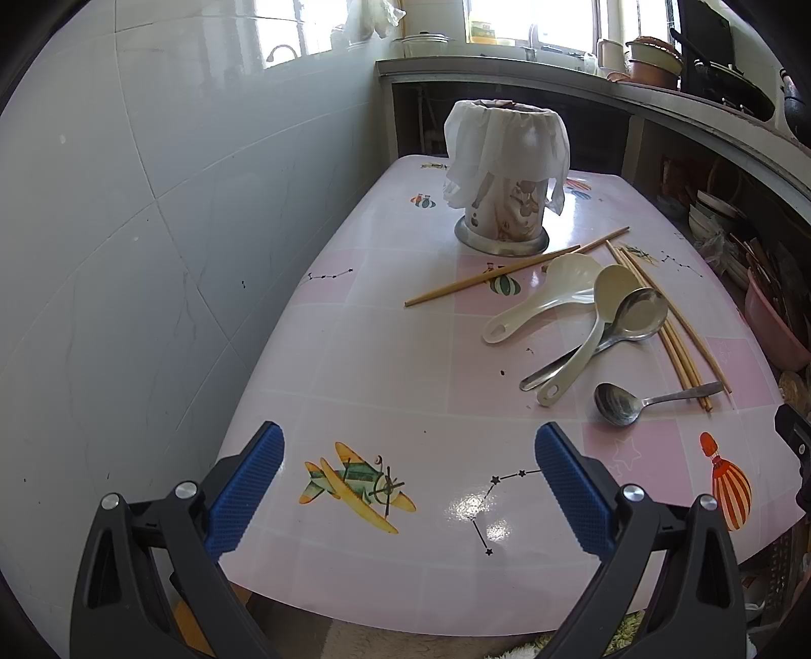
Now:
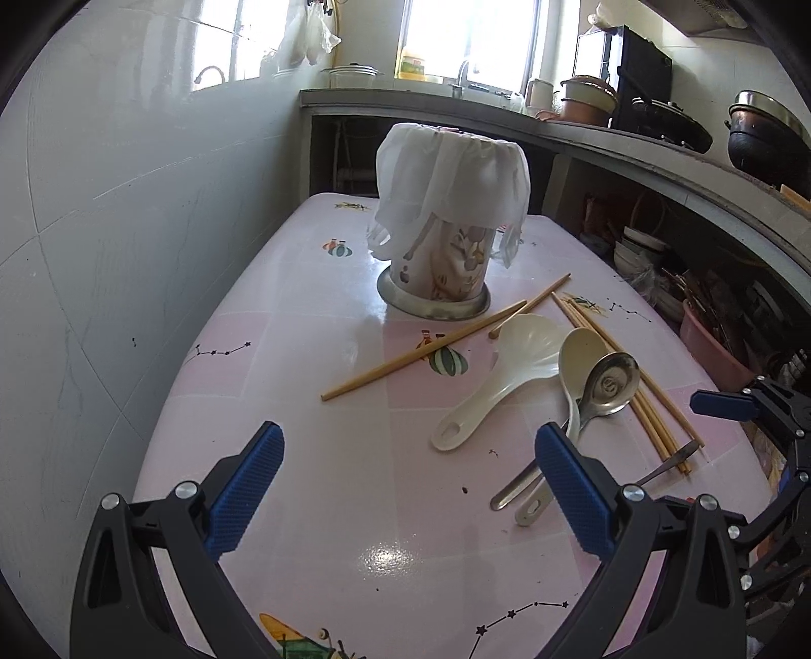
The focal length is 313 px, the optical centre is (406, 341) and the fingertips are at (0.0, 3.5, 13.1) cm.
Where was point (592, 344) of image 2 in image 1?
[626, 279]
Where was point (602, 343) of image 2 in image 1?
[636, 280]
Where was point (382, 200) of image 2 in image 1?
[451, 162]
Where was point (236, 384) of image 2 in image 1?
[342, 295]
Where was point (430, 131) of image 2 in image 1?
[481, 108]
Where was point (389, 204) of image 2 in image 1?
[456, 164]
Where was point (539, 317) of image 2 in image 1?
[586, 257]
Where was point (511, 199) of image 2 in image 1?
[550, 158]
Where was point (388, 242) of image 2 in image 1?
[457, 193]
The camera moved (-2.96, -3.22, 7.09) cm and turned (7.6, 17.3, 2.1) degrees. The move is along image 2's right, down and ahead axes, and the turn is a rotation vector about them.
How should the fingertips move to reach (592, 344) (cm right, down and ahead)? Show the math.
In image 1: (626, 279)
Lens distortion: too large to triangulate
Estimated depth ≈ 23.0 cm
Right of the camera ≈ 15.6 cm
Down from the camera ≈ 0.2 cm
From the fingertips = (right, down, depth) − fingertips = (15.6, 0.2, 23.0) − (0.0, 3.5, 13.1) = (15.6, -3.3, 9.9) cm
If I closed now, would that point be between the fingertips? no
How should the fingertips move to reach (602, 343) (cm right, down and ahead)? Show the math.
In image 1: (636, 280)
Lens distortion: too large to triangulate
Estimated depth ≈ 23.0 cm
Right of the camera ≈ 16.8 cm
Down from the camera ≈ 0.2 cm
From the fingertips = (right, down, depth) − fingertips = (16.8, 0.2, 23.0) − (0.0, 3.5, 13.1) = (16.8, -3.3, 9.9) cm
If I closed now, would that point be between the fingertips? no
